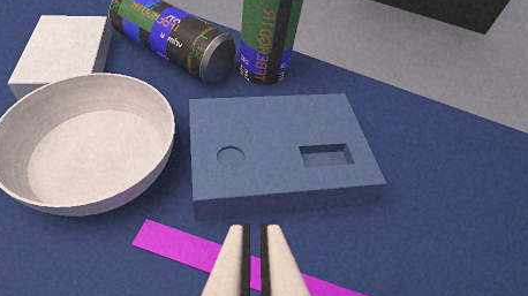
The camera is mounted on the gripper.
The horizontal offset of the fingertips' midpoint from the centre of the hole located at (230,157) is 10 centimeters.
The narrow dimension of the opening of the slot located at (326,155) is 2 centimeters.
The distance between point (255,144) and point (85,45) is 20 centimeters.
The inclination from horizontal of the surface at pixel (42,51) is 0°.
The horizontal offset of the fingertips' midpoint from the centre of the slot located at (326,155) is 13 centimeters.
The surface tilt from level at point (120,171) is 0°.
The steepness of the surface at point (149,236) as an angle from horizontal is 0°.
